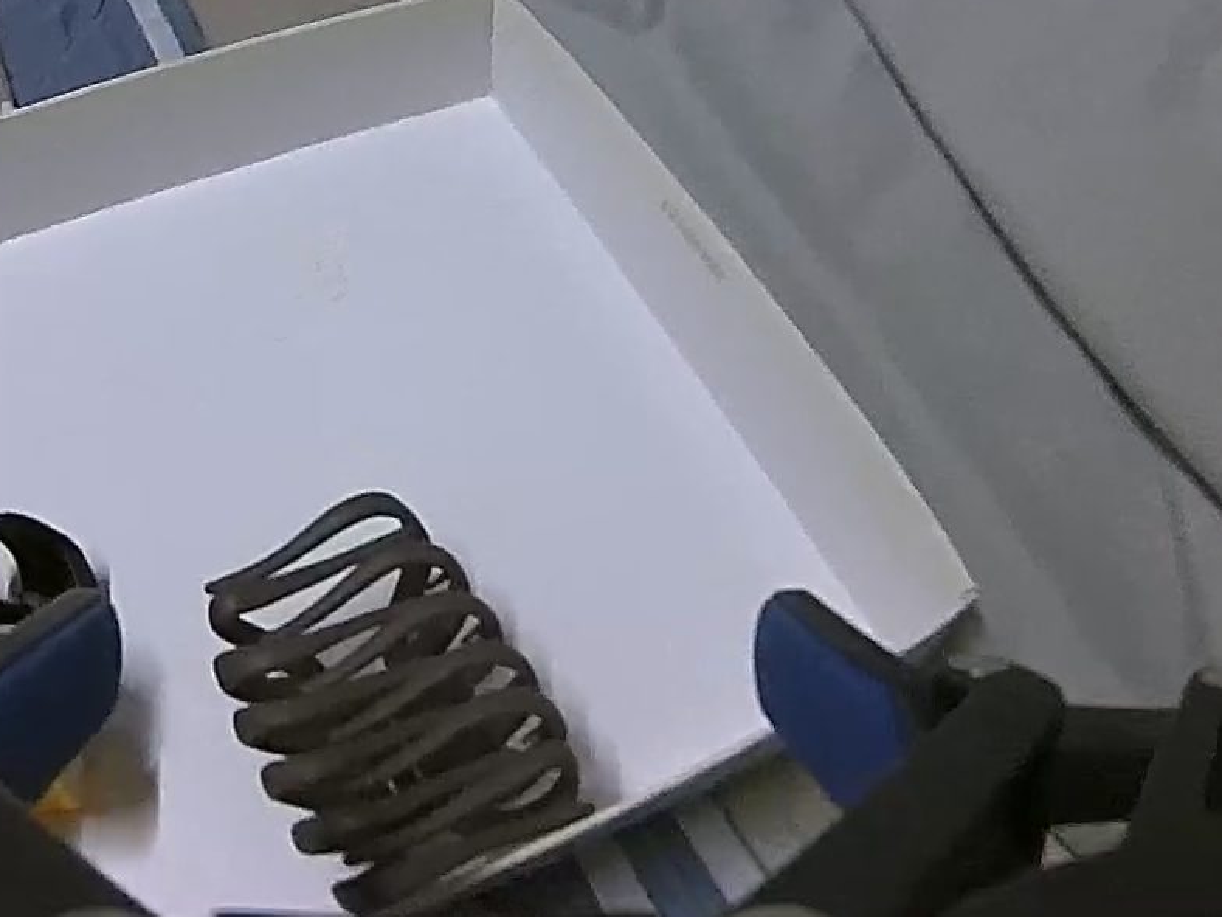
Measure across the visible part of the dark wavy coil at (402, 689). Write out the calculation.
Actual size ≈ 5.6 cm
Opposite edges: (276, 758), (503, 636)
Apparent size = √((503 − 276)² + (758 − 636)²) = 258 px
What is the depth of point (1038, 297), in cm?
25.9
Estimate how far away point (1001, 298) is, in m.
0.27
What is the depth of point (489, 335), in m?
0.36
